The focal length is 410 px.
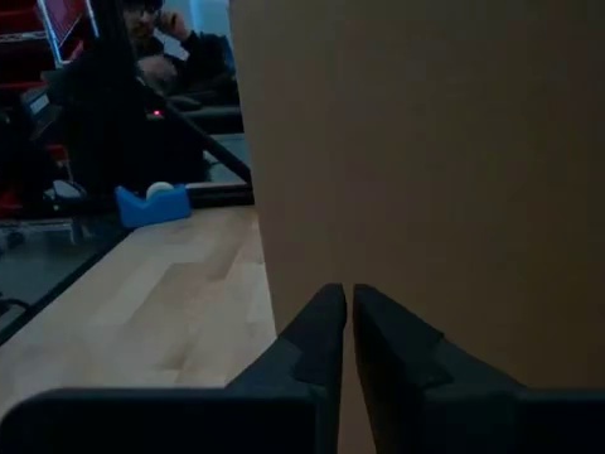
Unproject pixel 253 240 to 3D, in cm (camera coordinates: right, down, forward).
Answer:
(-7.7, 2.1, 64.7)

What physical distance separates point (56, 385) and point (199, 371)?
13.0 centimetres

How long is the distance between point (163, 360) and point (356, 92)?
0.329m

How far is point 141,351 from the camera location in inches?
15.63

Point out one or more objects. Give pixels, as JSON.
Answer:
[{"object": "person", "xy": [173, 52]}]

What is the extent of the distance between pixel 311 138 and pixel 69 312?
46.0cm

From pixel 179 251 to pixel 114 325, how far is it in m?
0.201

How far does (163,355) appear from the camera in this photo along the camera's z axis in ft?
1.269

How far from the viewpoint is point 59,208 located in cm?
87.7

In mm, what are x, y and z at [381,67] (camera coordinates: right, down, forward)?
(27, -55, 139)

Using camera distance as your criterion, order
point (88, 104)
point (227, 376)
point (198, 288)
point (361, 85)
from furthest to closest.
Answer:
point (88, 104) → point (198, 288) → point (227, 376) → point (361, 85)

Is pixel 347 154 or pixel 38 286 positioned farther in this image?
pixel 38 286

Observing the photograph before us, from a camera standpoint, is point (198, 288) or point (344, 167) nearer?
point (344, 167)

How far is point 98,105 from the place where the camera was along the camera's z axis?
30.53 inches

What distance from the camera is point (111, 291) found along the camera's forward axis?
526 mm

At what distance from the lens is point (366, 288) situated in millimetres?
100

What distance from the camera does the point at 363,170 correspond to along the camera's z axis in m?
0.149

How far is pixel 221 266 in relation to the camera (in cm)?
56.2
